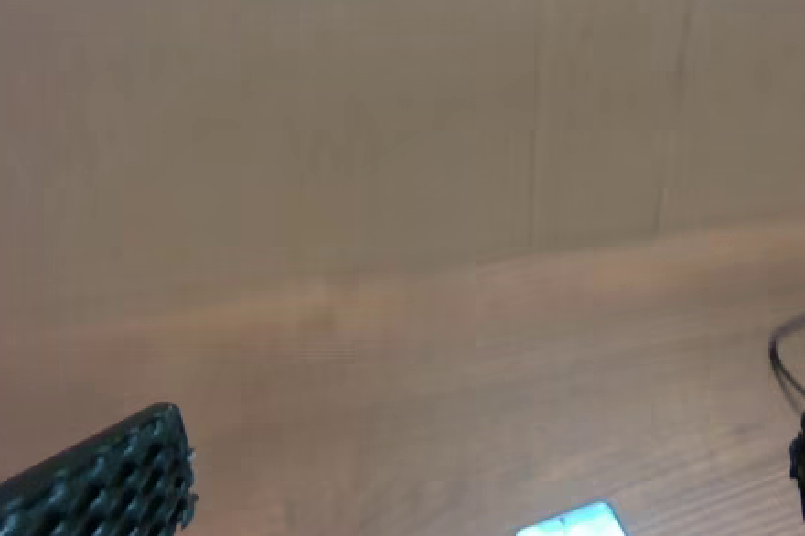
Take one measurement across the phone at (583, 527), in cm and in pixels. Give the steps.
Physical size: about 6.6 cm
Endpoints: (525, 527), (621, 527)
Apparent size = 621 - 525 = 96 px
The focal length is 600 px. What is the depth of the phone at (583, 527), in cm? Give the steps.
Distance = focal length * physical size / apparent size = 600 * 6.6 / 96 = 41.2 cm
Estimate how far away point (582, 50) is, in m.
0.549
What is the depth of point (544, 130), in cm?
58.9
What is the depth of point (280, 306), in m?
0.621
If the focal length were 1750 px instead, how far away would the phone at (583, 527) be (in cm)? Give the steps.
Distance = focal length * physical size / apparent size = 1750 * 6.6 / 96 = 120.3 cm
